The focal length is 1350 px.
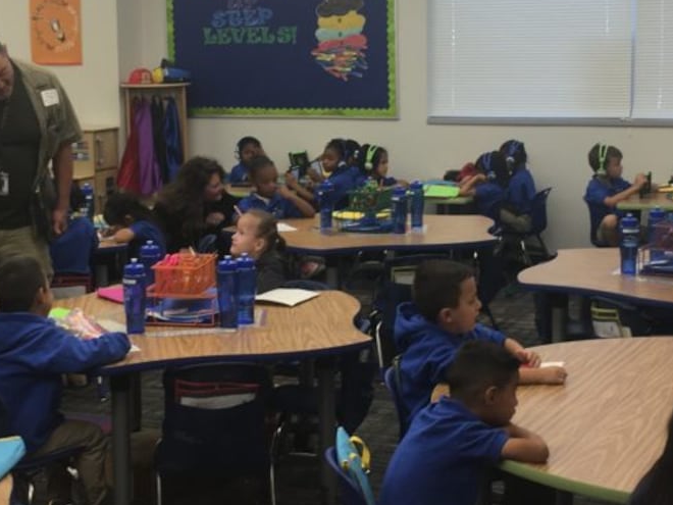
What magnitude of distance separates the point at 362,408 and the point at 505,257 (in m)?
4.42

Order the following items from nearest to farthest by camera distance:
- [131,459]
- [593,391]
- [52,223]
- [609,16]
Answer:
[593,391], [131,459], [52,223], [609,16]

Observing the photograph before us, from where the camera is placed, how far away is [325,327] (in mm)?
4728

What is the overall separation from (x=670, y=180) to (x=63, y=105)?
5740 mm

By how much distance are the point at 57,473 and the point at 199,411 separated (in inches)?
22.3

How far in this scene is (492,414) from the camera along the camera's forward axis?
319 cm

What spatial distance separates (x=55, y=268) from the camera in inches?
251

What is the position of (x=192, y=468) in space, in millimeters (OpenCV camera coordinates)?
(-507, 759, 4716)

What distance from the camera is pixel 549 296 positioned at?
223 inches

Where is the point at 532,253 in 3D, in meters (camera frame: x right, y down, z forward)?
(1.48, 0.01, 10.14)

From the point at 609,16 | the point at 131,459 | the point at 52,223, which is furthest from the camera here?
the point at 609,16

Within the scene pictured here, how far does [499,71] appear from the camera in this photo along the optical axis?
10.6m

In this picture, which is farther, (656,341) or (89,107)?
(89,107)

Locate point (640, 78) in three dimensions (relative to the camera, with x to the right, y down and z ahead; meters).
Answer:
(2.31, -1.32, 10.25)

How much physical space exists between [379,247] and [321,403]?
6.09 ft

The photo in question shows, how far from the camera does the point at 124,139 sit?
36.8 ft

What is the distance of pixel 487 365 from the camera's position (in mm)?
3148

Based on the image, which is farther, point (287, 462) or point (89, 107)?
point (89, 107)

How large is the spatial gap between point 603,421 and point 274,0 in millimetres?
8096

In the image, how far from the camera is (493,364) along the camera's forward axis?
314 centimetres

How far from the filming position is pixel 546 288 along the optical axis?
217 inches

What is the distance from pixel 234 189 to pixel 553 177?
8.32 feet

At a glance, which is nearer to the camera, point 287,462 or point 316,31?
point 287,462
